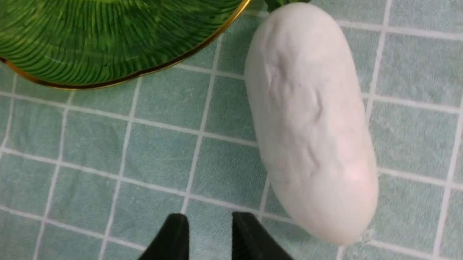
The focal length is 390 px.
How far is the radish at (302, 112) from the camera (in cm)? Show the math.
Real size ≈ 5.4 cm
Endpoints: (254, 123), (361, 99)
Apparent size = √((361 − 254)² + (123 − 99)²) = 110 px
Distance from the camera = focal length × real size / apparent size = 390 × 5.4 / 110 = 19.1 cm
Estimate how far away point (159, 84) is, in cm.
25.8
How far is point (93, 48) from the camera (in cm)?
27.1
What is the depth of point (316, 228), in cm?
19.5
